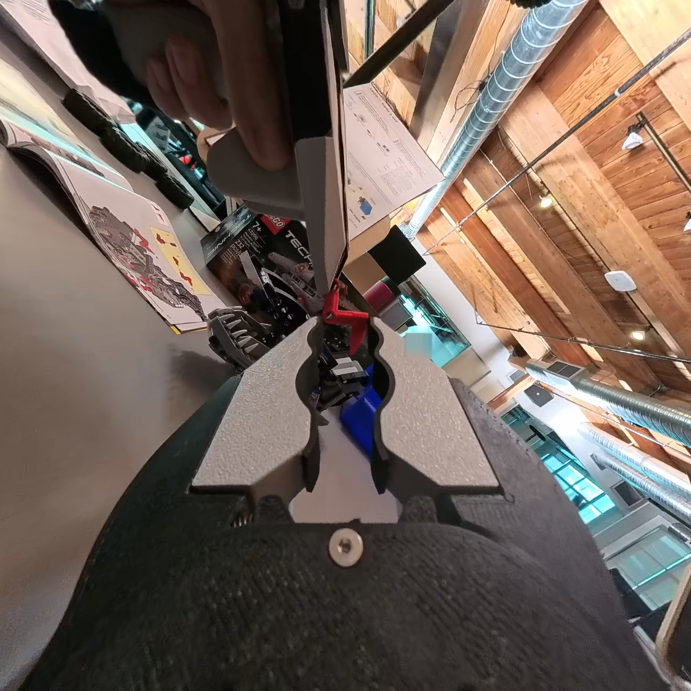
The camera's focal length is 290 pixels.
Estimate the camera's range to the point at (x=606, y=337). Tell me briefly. Measured from the camera, the point at (x=606, y=337) is 4.22 m away.
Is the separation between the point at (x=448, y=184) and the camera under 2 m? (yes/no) No
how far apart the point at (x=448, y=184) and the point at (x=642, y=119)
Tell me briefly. As the crow flies, the point at (x=448, y=184) to the point at (x=642, y=119) is 1.88 m.
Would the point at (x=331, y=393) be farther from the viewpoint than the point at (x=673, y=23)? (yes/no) No
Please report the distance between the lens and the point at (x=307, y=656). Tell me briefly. The distance between the lens and the point at (x=307, y=656) is 0.04 m.
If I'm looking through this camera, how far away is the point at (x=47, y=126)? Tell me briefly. Relative to the camera, the point at (x=47, y=126) sits at a depth of 0.30 m.
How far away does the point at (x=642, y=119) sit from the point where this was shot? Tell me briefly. Along the camera's viewing axis, the point at (x=642, y=119) is 2.22 m out.
